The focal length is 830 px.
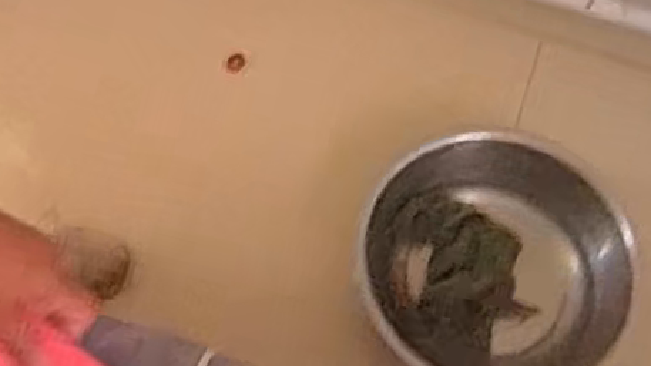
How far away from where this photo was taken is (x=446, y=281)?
1.05 metres

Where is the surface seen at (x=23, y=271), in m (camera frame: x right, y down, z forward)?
(-0.176, 0.051, 0.482)

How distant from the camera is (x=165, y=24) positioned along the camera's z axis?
4.323ft

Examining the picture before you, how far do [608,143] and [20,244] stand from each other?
98.0 centimetres

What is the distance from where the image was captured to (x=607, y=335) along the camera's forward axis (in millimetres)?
972

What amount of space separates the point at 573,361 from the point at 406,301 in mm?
205

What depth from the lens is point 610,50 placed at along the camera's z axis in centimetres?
119.1

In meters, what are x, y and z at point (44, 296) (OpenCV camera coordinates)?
(-0.164, 0.066, 0.485)

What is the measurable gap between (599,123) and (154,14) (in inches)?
27.80

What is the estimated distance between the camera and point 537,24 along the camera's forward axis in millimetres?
1198

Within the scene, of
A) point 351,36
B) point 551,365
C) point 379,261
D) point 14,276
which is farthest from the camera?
point 351,36

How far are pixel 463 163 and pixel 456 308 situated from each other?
18.7 cm

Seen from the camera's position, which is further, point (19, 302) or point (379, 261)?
point (379, 261)

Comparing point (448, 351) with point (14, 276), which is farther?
point (448, 351)

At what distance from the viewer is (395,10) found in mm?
1228

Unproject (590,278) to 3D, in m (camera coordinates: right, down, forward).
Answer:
(0.309, 0.110, 0.998)

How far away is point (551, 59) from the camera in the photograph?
4.019ft

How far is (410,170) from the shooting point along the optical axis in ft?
3.64

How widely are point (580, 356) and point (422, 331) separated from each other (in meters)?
0.18

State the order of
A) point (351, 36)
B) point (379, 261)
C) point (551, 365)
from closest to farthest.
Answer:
point (551, 365)
point (379, 261)
point (351, 36)

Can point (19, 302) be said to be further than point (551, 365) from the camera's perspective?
No

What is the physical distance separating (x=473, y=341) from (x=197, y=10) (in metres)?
0.66

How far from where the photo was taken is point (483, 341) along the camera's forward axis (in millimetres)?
1016
